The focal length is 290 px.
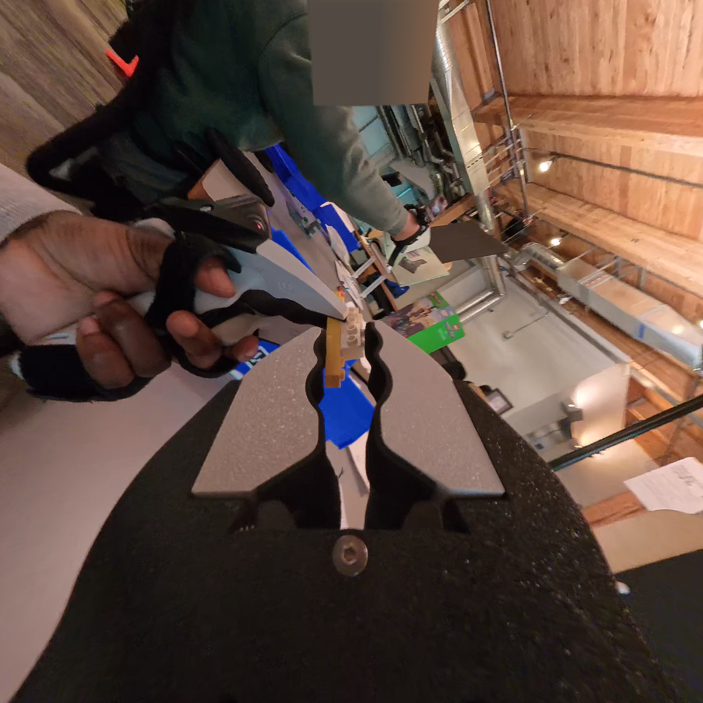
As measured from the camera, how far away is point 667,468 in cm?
203.8

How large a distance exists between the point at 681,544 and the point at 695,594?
0.159ft

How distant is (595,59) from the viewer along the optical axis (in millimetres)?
2760

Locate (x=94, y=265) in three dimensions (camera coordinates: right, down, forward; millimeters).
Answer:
(-124, -42, 142)

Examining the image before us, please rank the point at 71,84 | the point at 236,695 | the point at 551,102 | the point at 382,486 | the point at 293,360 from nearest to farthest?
the point at 236,695, the point at 382,486, the point at 293,360, the point at 71,84, the point at 551,102

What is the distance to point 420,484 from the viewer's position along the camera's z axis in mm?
65

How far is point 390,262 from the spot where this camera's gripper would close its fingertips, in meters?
0.796

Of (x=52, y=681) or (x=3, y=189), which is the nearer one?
(x=52, y=681)

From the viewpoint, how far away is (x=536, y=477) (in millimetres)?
65

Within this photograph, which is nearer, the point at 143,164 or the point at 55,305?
the point at 55,305

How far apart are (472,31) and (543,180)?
211.8cm

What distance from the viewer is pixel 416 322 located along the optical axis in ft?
3.056

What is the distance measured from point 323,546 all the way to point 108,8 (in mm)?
4521

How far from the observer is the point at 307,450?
0.234 feet

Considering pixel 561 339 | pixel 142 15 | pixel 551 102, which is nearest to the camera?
pixel 142 15

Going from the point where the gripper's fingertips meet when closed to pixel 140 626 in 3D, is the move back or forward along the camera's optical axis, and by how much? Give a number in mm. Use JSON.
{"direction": "back", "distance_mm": 101}

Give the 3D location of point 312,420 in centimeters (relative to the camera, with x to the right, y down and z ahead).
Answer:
(-1.1, 1.8, 7.9)

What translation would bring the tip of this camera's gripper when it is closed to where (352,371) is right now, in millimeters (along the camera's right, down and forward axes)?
(5, 61, 605)

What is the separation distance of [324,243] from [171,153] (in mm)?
669

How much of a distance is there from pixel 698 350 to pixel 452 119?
3772 millimetres

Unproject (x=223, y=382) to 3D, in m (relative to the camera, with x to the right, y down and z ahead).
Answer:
(-0.137, 0.033, 0.317)

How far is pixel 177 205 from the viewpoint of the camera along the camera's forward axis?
6.10 inches

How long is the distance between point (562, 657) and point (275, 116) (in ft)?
2.384

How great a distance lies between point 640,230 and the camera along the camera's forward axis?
3219mm

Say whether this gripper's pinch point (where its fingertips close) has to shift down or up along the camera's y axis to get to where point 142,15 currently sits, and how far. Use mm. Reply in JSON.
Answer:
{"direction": "up", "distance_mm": 590}

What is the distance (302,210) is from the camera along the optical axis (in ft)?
3.849

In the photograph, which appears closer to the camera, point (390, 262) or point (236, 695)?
point (236, 695)
